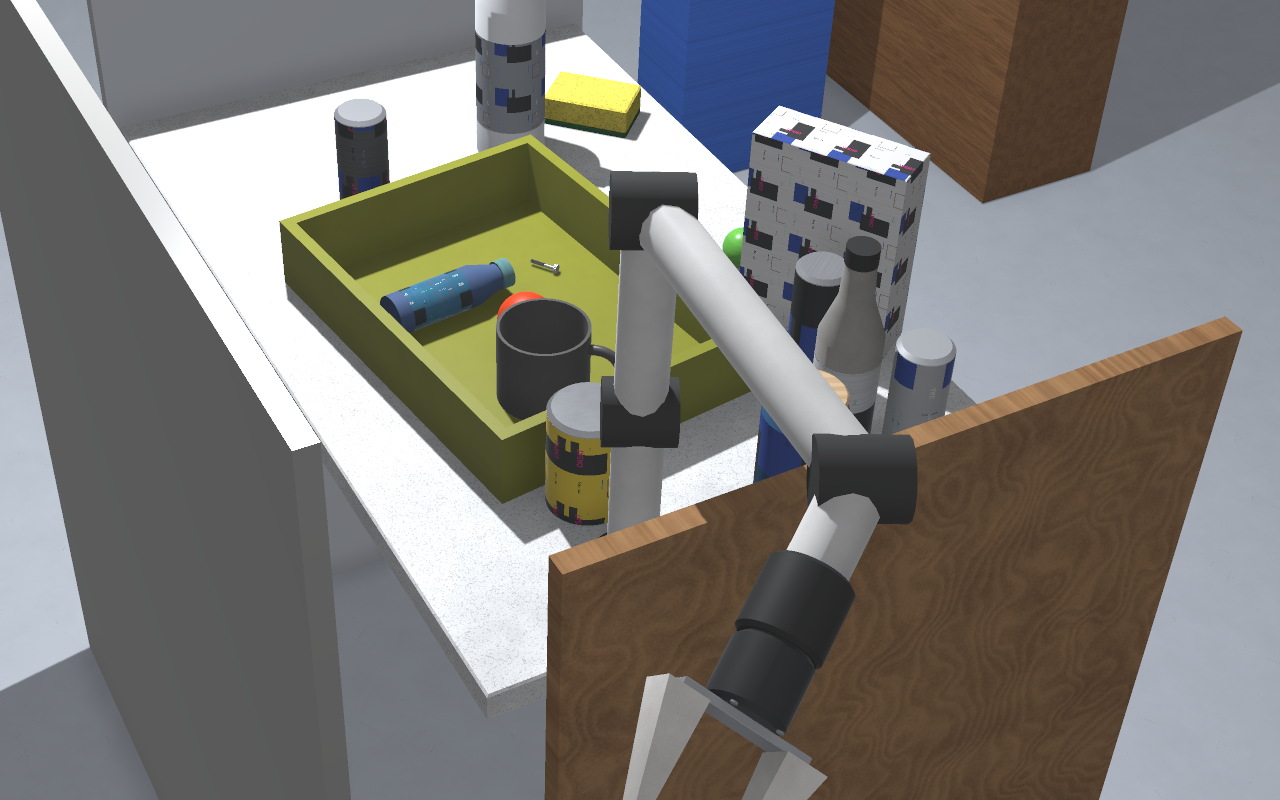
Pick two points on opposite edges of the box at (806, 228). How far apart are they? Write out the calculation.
Physical size ≈ 16.6 cm
Endpoints: (745, 218), (915, 246)
Size in the image = √((915 − 745)² + (246 − 218)²) = 172 px
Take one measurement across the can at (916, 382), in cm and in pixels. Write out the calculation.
Physical size ≈ 5.2 cm
Endpoints: (891, 378), (949, 388)
Size in the image = √((949 − 891)² + (388 − 378)²) = 59 px
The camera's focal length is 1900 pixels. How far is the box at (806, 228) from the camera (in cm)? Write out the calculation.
Depth = focal length × physical size ÷ size in the image = 1900 × 16.6 ÷ 172 = 183.4 cm
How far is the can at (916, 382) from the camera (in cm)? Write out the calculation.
Depth = focal length × physical size ÷ size in the image = 1900 × 5.2 ÷ 59 = 167.5 cm
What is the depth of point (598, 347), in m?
1.749
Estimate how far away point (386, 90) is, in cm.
223.0
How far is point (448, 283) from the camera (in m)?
1.867
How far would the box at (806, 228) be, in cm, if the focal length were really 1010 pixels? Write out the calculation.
Depth = focal length × physical size ÷ size in the image = 1010 × 16.6 ÷ 172 = 97.5 cm
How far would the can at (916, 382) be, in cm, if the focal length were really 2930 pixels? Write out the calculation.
Depth = focal length × physical size ÷ size in the image = 2930 × 5.2 ÷ 59 = 258.2 cm
